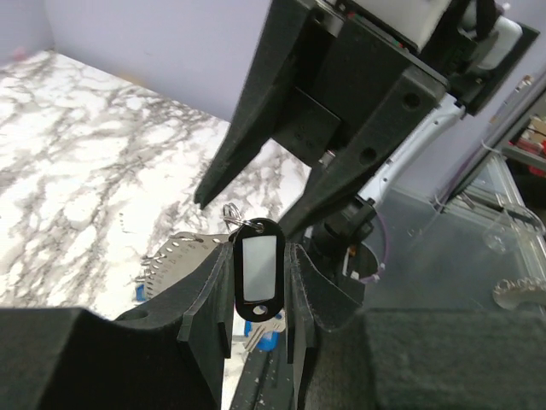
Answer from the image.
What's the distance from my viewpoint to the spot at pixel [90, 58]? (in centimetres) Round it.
84 cm
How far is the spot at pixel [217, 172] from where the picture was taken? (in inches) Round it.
7 in
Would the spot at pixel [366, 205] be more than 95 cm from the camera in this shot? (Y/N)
N
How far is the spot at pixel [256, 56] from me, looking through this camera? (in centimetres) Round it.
17 cm
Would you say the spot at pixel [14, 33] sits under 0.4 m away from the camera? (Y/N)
N
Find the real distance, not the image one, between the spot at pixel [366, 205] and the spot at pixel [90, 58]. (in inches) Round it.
31 in
